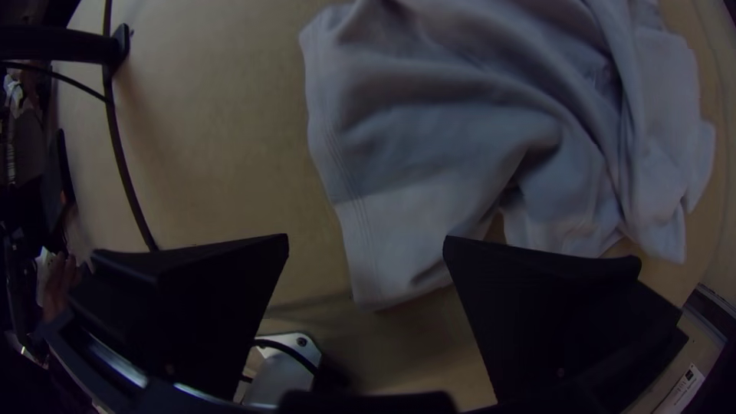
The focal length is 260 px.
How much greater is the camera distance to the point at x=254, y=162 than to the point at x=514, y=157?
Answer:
42 mm.
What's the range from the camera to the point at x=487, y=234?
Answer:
135 mm.
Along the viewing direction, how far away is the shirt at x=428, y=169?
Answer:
106 mm.
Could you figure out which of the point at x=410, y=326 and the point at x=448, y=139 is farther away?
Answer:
The point at x=410, y=326.
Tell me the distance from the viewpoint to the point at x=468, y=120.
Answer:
105 mm.
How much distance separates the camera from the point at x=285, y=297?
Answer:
158 mm.
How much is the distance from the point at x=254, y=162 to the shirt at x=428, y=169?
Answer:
98 mm.
